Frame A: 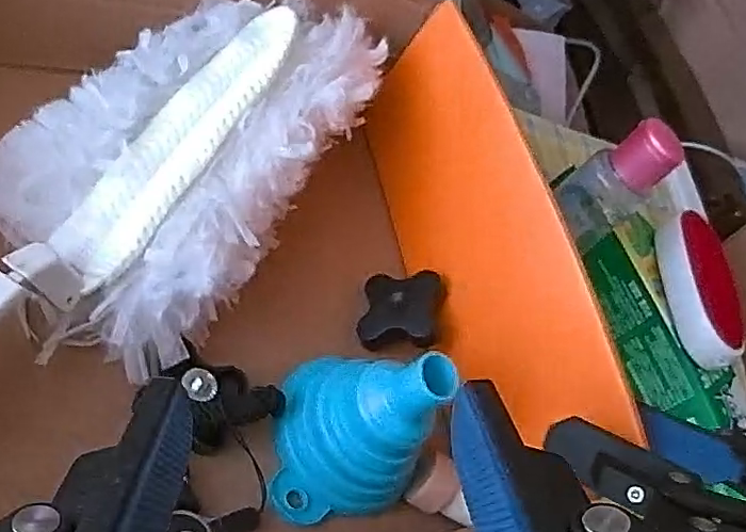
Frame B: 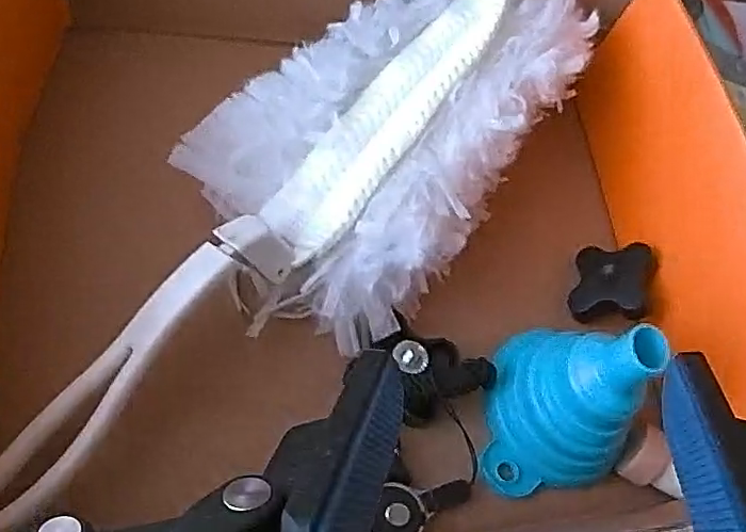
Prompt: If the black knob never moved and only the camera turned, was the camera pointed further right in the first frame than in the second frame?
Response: yes

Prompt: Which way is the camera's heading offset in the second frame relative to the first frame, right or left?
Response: left

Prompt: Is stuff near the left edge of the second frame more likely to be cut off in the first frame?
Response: yes

